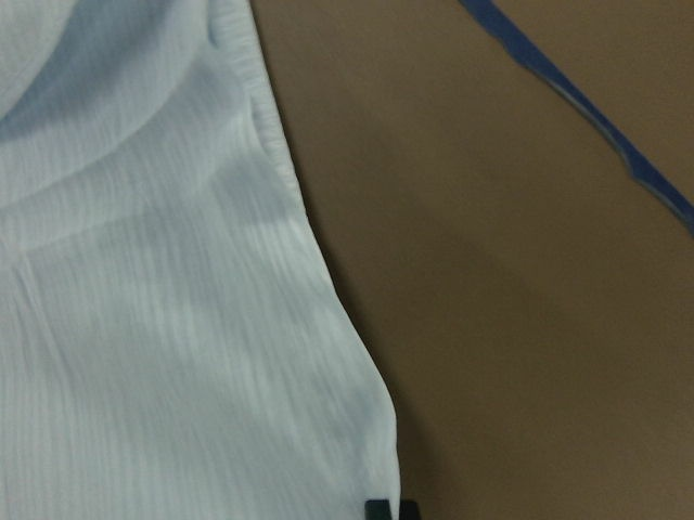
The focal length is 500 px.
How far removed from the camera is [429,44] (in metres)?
0.210

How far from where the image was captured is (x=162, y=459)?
217mm

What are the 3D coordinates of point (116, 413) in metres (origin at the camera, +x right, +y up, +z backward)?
(-0.102, -0.068, -0.221)

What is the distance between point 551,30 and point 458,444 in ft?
0.569

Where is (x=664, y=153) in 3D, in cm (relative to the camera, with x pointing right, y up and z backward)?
(12.4, 4.1, -19.7)

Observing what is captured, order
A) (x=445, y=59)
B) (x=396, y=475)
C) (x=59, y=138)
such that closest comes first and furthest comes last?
(x=396, y=475) → (x=445, y=59) → (x=59, y=138)

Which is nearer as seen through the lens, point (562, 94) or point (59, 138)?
point (562, 94)

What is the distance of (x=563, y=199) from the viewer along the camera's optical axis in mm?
202

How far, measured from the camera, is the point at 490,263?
0.673 ft

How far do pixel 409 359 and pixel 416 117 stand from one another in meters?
0.101

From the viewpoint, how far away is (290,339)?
21.2cm

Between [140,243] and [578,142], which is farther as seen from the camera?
[140,243]

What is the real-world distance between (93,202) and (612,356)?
0.232m

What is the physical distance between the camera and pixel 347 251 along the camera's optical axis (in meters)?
0.213

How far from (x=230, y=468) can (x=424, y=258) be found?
0.121 metres

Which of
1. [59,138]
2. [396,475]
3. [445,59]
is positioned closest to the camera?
[396,475]

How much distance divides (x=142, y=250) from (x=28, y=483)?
11.8 centimetres

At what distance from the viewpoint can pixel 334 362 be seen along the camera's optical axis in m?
0.207

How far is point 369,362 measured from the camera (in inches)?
8.07

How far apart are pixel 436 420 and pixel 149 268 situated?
0.141 m

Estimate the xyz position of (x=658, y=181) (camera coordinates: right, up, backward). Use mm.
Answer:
(122, 30, -197)

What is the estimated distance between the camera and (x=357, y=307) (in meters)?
0.212
